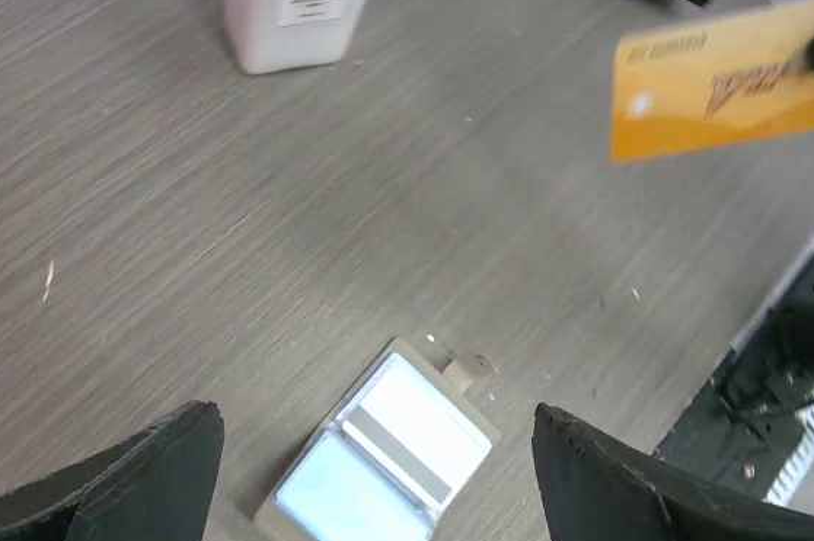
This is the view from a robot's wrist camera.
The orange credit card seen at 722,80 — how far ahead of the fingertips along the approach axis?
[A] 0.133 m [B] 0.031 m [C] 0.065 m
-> A
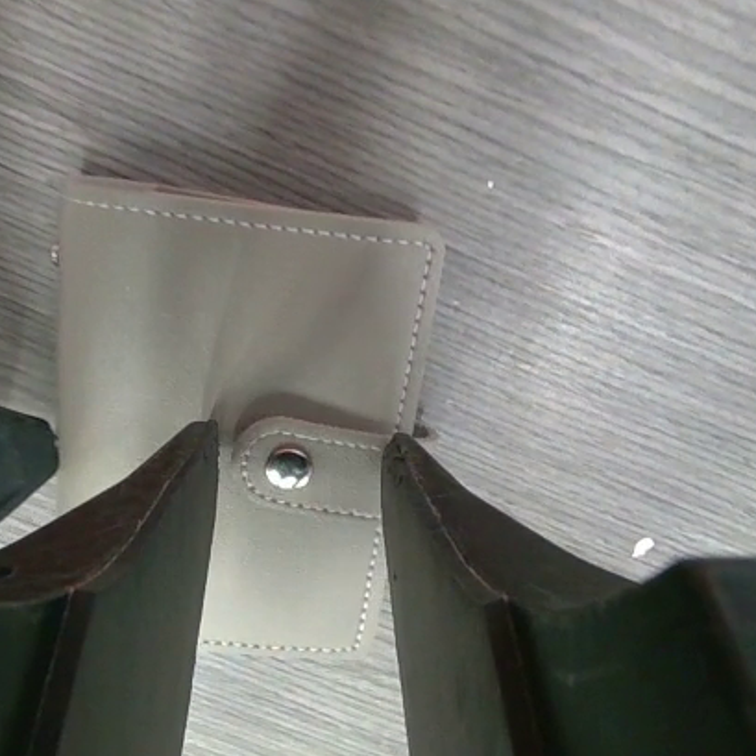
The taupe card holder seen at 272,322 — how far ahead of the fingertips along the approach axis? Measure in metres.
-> 0.017 m.
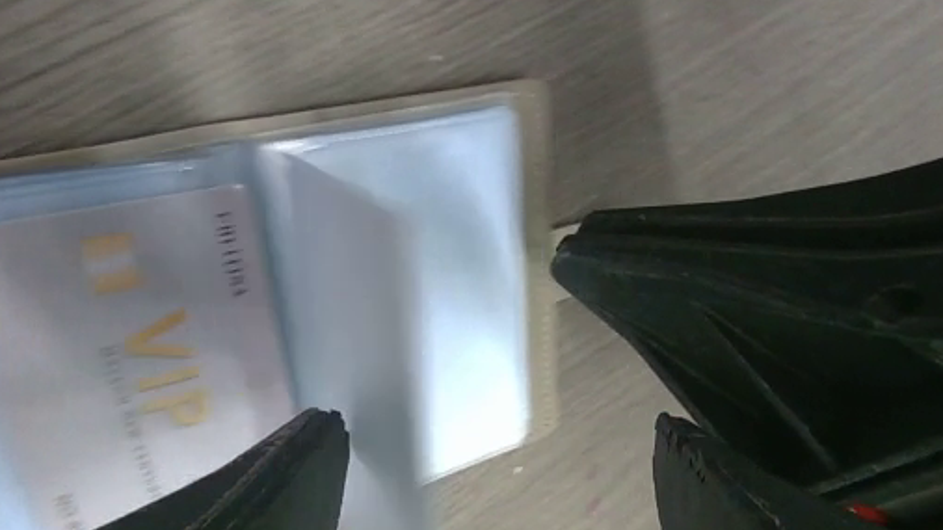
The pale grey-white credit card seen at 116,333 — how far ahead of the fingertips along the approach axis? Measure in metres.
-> 0.016 m.
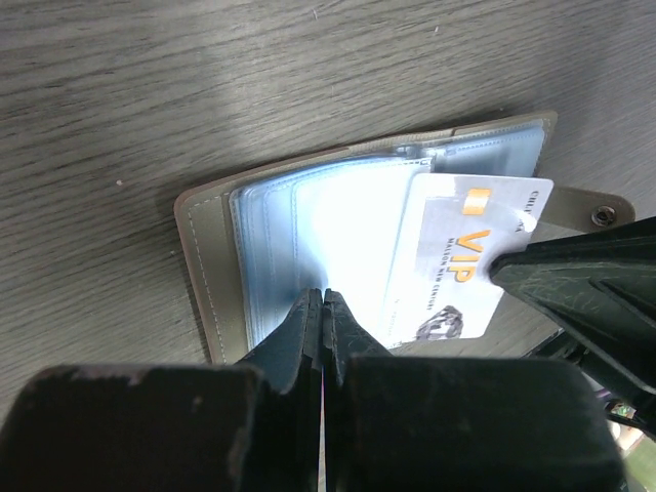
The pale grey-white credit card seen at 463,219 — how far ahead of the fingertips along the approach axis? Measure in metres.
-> 0.025 m.
